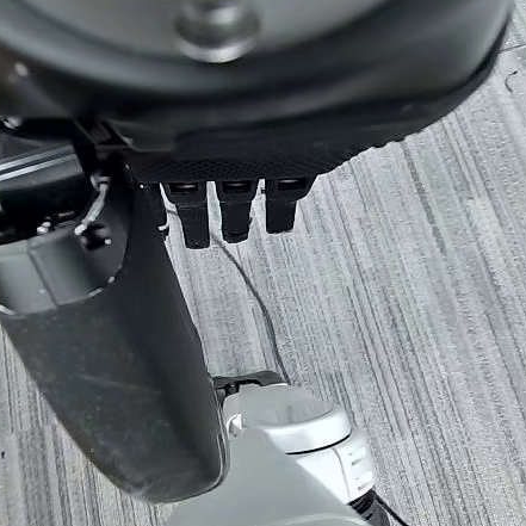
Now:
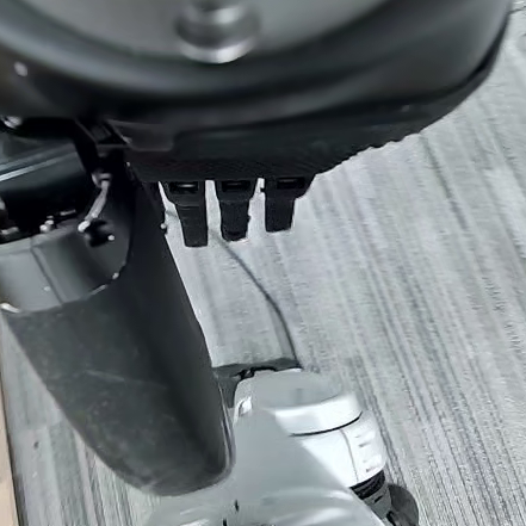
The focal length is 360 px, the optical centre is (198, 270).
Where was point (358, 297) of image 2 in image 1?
[342, 314]
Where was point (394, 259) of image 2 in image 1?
[377, 278]
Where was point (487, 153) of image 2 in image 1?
[469, 183]
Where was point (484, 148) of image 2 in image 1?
[467, 179]
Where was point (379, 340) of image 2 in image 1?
[360, 357]
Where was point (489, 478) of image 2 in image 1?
[456, 494]
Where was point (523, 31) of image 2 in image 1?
[509, 70]
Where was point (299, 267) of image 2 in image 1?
[287, 281]
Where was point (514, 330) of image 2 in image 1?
[484, 353]
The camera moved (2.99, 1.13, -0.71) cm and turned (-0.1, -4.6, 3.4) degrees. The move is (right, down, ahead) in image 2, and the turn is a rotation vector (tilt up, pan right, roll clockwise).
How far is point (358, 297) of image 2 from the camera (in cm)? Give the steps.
Match in image 1: (342, 314)
Lens distortion: small
Corrected for the turn = (342, 314) rotated by (0.1, 4.6, -3.4) degrees = (379, 305)
Shift in x = 379 − 358 = 21 px
Pixels from centre = 379 − 198 = 181 px
Depth = (focal length × move right − pixels from centre × move ahead) ÷ shift = (360 × 2.99 − 181 × (-0.71)) ÷ 21 = (1076.4 − (-128.51)) ÷ 21 = 1204.91 ÷ 21 = 57.4 cm
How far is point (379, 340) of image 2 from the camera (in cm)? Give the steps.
Match in image 1: (360, 357)
Lens distortion: small
Corrected for the turn = (360, 357) rotated by (0.1, 4.6, -3.4) degrees = (401, 349)
Shift in x = 401 − 379 = 22 px
Pixels from centre = 401 − 198 = 203 px
Depth = (focal length × move right − pixels from centre × move ahead) ÷ shift = (360 × 2.99 − 203 × (-0.71)) ÷ 22 = (1076.4 − (-144.13)) ÷ 22 = 1220.53 ÷ 22 = 55.5 cm
